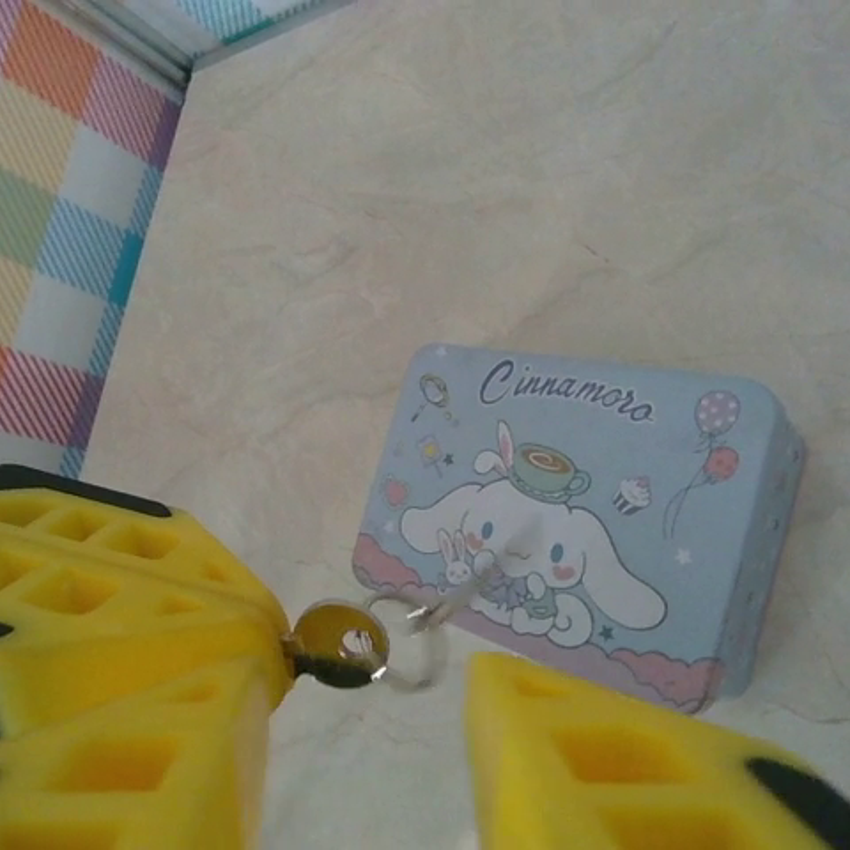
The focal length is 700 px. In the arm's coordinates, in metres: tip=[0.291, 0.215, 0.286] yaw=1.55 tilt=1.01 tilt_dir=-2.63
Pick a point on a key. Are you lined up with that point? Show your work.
Key: at (340, 641)
Where the gripper would land if lowered vertically: (770, 686)
Gap right in the image ~ -0.008 m
Gap up in the image ~ 0.007 m
Image right, in the arm's axes = (cos(yaw), sin(yaw)) = (cos(1.55), sin(1.55)) = (0.021, 1.000)
Image up, in the arm's axes = (-sin(yaw), cos(yaw)) = (-1.000, 0.021)
Move = gap right * image right + gap up * image up = -0.008 * (0.021, 1.000) + 0.007 * (-1.000, 0.021) = (-0.007, -0.008) m
New position = tip + move = (0.291, 0.215) + (-0.007, -0.008) = (0.284, 0.207) m
Length of the move = sqrt((-0.007)**2 + (-0.008)**2) = 0.011 m
Lined up (within 0.02 m)? 0.011 < 0.02, so yes
